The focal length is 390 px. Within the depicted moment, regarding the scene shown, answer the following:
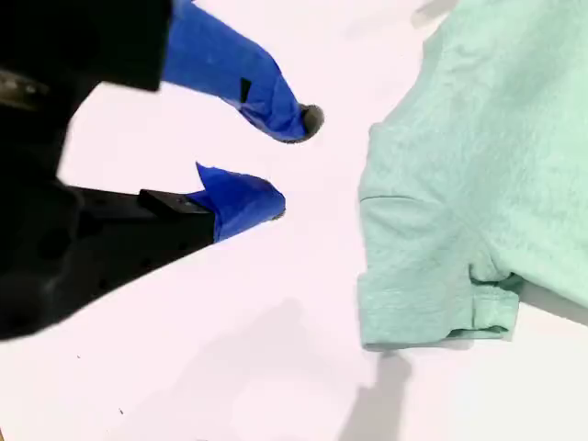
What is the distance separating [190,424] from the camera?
20.9cm

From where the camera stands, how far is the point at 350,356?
0.174 metres

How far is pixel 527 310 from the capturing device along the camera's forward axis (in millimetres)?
143

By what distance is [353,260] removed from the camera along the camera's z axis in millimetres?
196
